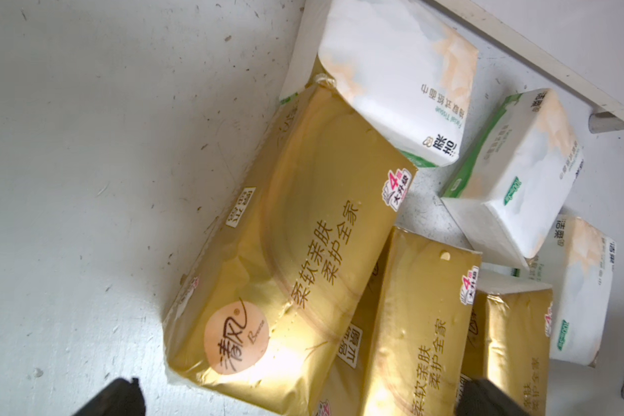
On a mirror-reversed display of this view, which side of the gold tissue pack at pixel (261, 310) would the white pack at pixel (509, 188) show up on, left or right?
Left.
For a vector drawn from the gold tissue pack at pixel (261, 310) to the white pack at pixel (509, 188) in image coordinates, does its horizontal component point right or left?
Right.
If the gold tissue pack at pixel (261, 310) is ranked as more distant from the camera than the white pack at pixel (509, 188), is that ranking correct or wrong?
Wrong.
